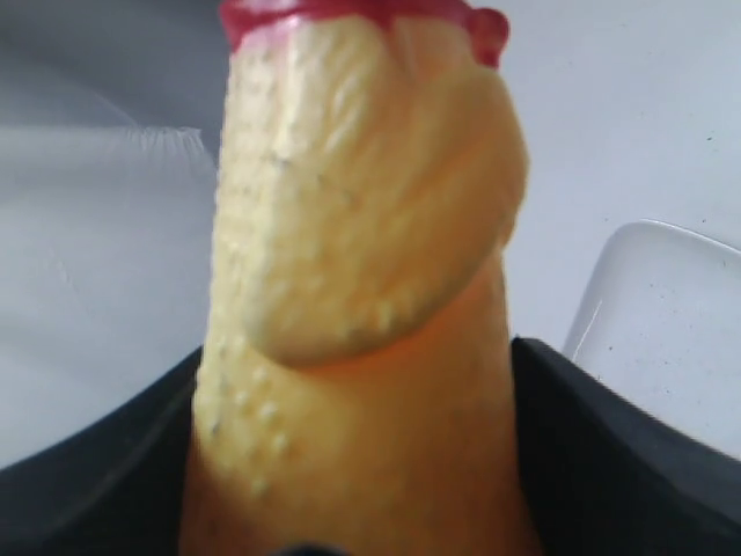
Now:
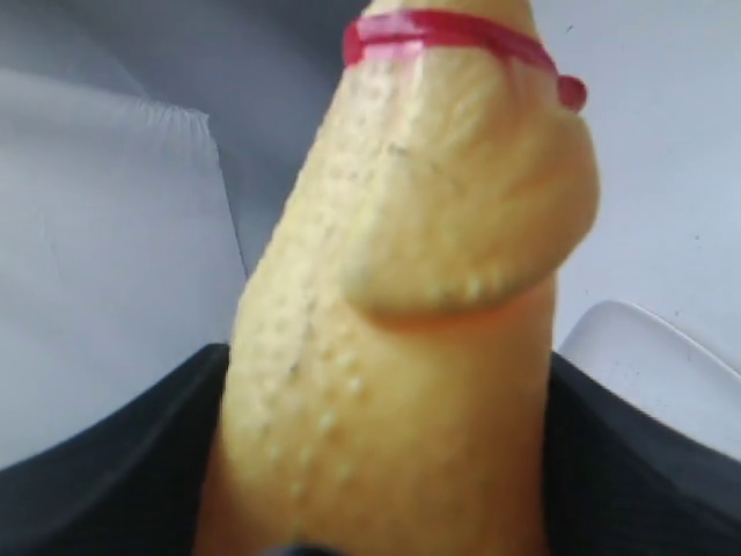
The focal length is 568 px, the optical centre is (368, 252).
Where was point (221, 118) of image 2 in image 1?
[213, 130]
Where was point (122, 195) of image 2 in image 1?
[132, 225]
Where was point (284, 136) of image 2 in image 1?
hidden
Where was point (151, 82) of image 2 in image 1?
[137, 109]
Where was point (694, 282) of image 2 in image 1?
[714, 183]
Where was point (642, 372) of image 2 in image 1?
[678, 289]
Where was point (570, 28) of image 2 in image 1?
out of view
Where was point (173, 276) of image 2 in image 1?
[198, 294]
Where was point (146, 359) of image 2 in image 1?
hidden
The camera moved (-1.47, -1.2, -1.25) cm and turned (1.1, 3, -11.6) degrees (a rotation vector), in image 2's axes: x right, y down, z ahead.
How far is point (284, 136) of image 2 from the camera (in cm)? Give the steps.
In image 1: hidden, so can't triangulate
Estimated depth ≈ 85.7 cm
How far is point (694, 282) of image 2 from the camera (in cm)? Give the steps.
In image 1: (714, 183)
Lens distortion: small
Corrected for the turn = (714, 183) rotated by (-1.1, -3, 11.6) degrees = (680, 262)
Shift in y = 262 - 282 = -20 px
Pixels from centre = 262 - 252 = 10 px
Depth = (focal length · move down - pixels from centre · move ahead) / shift = (568 · (-1.2) - 10 · (-1.25)) / (-20) = (-681.6 - (-12.5)) / (-20) = -669.1 / (-20) = 33.5 cm
